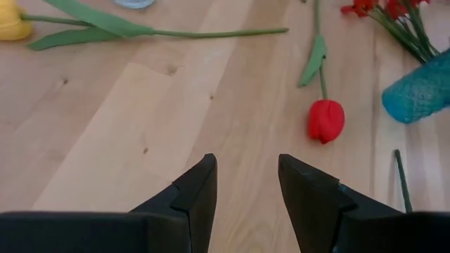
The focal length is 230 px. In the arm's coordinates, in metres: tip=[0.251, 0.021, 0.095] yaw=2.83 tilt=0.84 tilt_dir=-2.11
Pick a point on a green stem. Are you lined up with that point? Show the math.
Green stem: pixel (408, 206)
Where the gripper would land, going straight down: (210, 202)
Error right in the picture ≈ 0.214 m
Error up in the picture ≈ 0.002 m
Picture right, in the arm's axes = (cos(yaw), sin(yaw)) = (cos(2.83), sin(2.83)) = (-0.952, 0.307)
Picture up, in the arm's axes = (-sin(yaw), cos(yaw)) = (-0.307, -0.952)
Move = error right × picture right + error up × picture up = 0.214 × (-0.952, 0.307) + 0.002 × (-0.307, -0.952) = (-0.204, 0.064) m
New position = tip + move = (0.251, 0.021) + (-0.204, 0.064) = (0.047, 0.085) m
Distance to move = √((-0.204)² + 0.064²) = 0.214 m
Lined up (within 0.02 m)? 0.214 ≥ 0.02, so no
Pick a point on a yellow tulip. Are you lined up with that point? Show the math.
Yellow tulip: pixel (15, 27)
Where the gripper would land, going straight down: (210, 202)
Error right in the picture ≈ -0.189 m
Error up in the picture ≈ 0.143 m
Picture right, in the arm's axes = (cos(yaw), sin(yaw)) = (cos(2.83), sin(2.83)) = (-0.952, 0.307)
Picture up, in the arm's axes = (-sin(yaw), cos(yaw)) = (-0.307, -0.952)
Move = error right × picture right + error up × picture up = -0.189 × (-0.952, 0.307) + 0.143 × (-0.307, -0.952) = (0.136, -0.194) m
New position = tip + move = (0.251, 0.021) + (0.136, -0.194) = (0.387, -0.173) m
Distance to move = √(0.136² + (-0.194)²) = 0.237 m
Lined up (within 0.02 m)? 0.237 ≥ 0.02, so no
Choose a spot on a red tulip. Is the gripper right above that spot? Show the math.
Red tulip: pixel (327, 115)
Where the gripper would land, going straight down: (210, 202)
Error right in the picture ≈ 0.111 m
Error up in the picture ≈ 0.083 m
Picture right, in the arm's axes = (cos(yaw), sin(yaw)) = (cos(2.83), sin(2.83)) = (-0.952, 0.307)
Picture up, in the arm's axes = (-sin(yaw), cos(yaw)) = (-0.307, -0.952)
Move = error right × picture right + error up × picture up = 0.111 × (-0.952, 0.307) + 0.083 × (-0.307, -0.952) = (-0.131, -0.045) m
New position = tip + move = (0.251, 0.021) + (-0.131, -0.045) = (0.120, -0.024) m
Distance to move = √((-0.131)² + (-0.045)²) = 0.139 m
Lined up (within 0.02 m)? 0.139 ≥ 0.02, so no
